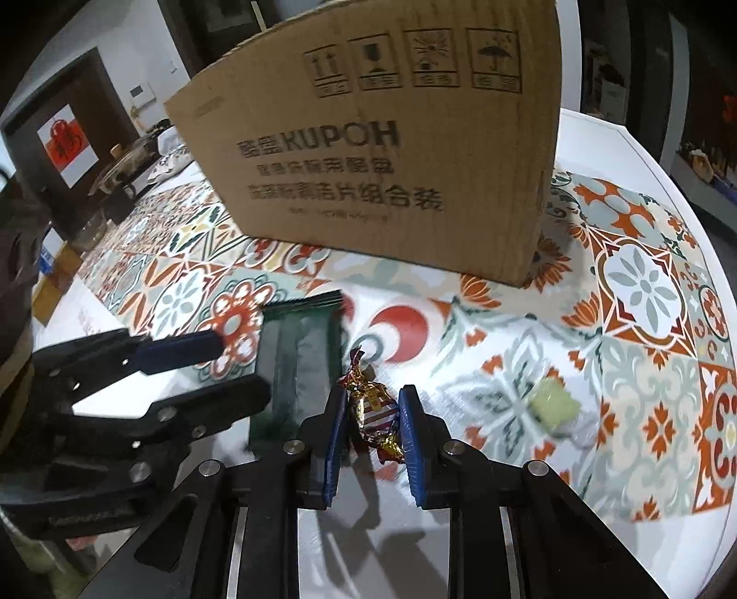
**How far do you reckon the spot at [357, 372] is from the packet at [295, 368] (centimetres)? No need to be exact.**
4 cm

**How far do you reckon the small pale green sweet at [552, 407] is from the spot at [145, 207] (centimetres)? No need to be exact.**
79 cm

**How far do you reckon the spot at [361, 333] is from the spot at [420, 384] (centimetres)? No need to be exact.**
4 cm

